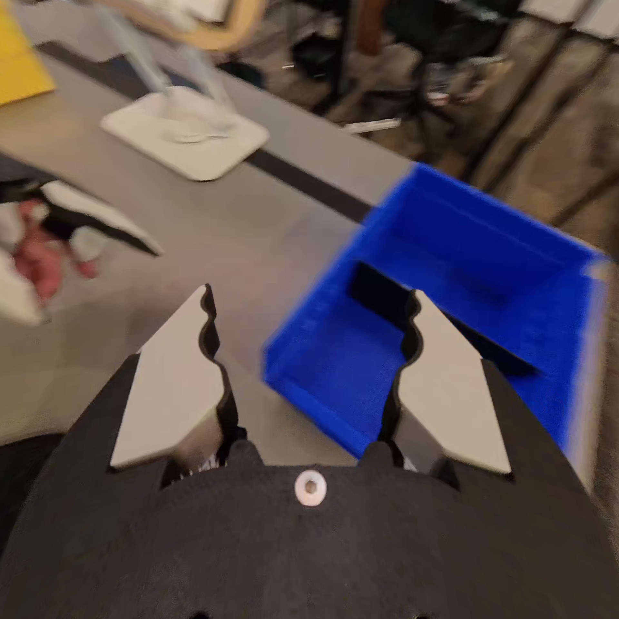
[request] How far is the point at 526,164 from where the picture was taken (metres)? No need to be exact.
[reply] The camera is 1.70 metres from the point at 526,164.
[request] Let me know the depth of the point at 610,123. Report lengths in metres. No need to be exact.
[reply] I'd say 2.01 metres.
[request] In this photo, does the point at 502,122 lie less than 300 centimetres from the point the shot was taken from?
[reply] Yes.
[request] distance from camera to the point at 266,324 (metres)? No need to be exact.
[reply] Roughly 0.31 metres from the viewpoint.
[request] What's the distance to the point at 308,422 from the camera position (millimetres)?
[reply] Estimated at 269 millimetres.
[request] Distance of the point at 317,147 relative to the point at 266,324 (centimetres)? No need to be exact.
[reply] About 34 centimetres, straight-line.
